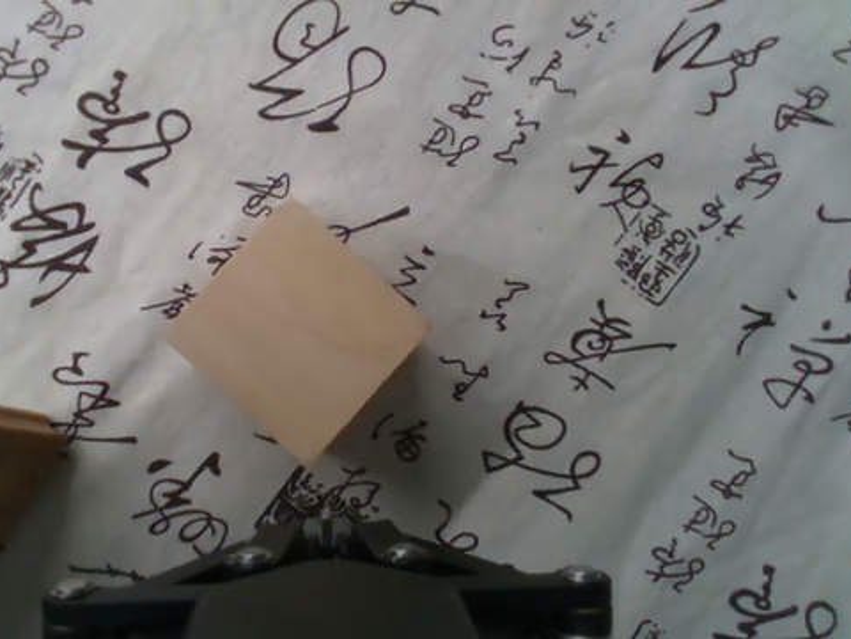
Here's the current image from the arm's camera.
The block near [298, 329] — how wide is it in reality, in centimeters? 6.1
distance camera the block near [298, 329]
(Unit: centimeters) 24.6
